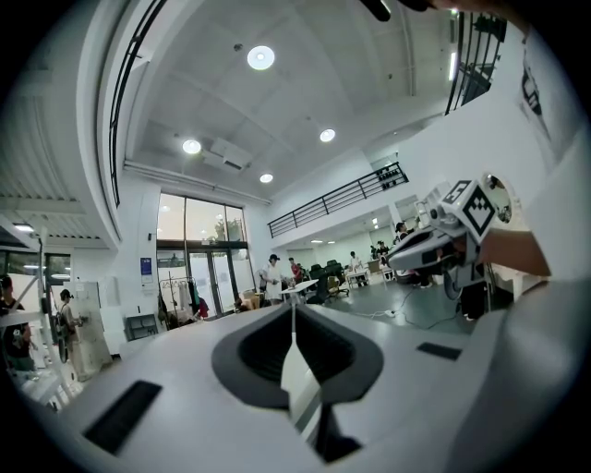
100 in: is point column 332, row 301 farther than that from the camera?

Yep.

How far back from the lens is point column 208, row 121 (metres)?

Looks like 3.100 m.

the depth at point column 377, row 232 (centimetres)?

Its depth is about 602.1 cm.

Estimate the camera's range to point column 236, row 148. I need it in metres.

Depth: 3.888 m.

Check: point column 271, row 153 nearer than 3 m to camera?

Nope.

